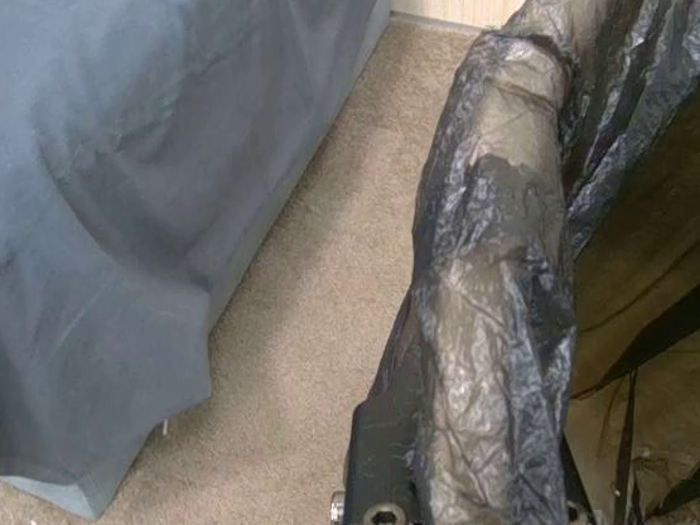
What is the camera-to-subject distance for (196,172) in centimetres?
54.1

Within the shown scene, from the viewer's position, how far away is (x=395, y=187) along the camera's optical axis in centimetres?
85.3

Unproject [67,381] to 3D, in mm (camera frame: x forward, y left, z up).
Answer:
(446, 200, -64)

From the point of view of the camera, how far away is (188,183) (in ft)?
1.745

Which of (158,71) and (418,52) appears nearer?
(158,71)

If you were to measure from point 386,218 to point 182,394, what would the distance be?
0.402 m

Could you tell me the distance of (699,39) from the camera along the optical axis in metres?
0.164

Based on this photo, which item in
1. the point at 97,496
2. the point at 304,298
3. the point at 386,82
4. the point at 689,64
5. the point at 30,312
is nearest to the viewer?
the point at 689,64

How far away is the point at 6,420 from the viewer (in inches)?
17.09

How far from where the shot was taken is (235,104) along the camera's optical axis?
58.4 cm

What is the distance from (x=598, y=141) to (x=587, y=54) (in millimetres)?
20

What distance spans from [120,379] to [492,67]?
0.389m

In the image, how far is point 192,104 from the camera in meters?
0.531

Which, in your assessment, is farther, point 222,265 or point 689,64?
point 222,265

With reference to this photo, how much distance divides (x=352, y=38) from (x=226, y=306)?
30.1cm

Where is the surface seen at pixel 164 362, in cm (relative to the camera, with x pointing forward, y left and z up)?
(46.6, 13.8, -5.7)

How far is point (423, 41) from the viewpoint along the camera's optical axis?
3.520 feet

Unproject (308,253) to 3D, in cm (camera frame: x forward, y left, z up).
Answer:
(79.1, 5.1, 0.8)

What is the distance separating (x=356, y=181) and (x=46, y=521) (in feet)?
1.600

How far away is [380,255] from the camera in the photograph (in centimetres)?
77.9

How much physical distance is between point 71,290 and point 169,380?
0.285 ft

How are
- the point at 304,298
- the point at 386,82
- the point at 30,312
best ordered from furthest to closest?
the point at 386,82
the point at 304,298
the point at 30,312

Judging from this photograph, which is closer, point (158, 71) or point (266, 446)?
point (158, 71)
